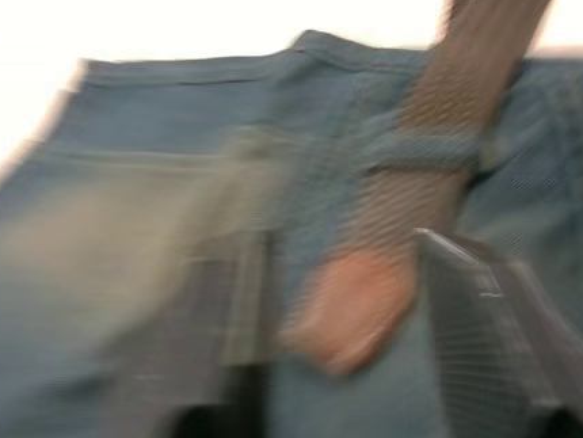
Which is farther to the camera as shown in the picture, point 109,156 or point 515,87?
point 109,156

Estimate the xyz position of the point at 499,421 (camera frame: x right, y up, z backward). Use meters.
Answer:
(0.026, -0.026, -0.066)

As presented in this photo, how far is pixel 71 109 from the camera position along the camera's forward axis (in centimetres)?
38.1

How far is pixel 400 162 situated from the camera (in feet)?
0.740

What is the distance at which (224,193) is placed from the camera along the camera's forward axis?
27.1 cm

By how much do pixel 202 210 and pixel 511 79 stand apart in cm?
15.7

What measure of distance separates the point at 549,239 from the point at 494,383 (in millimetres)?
135

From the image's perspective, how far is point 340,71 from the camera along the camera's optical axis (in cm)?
29.5

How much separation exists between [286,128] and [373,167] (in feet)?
0.229

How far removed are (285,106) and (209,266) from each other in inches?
8.99

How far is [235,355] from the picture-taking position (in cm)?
6.2

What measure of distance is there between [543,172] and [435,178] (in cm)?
4.0

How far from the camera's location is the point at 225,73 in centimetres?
33.7

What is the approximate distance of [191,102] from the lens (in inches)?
13.10

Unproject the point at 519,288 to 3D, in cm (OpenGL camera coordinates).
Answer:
(3.2, -1.0, -7.4)

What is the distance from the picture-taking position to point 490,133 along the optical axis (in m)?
0.224

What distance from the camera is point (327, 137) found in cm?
26.7

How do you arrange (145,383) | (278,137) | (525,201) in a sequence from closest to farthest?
1. (145,383)
2. (525,201)
3. (278,137)

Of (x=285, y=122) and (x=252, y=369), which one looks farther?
(x=285, y=122)

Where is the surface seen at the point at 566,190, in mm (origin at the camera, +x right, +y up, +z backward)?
(100, 10, -192)

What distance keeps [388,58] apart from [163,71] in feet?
0.528

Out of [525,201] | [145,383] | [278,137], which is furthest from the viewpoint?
[278,137]

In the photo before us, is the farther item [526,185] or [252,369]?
[526,185]
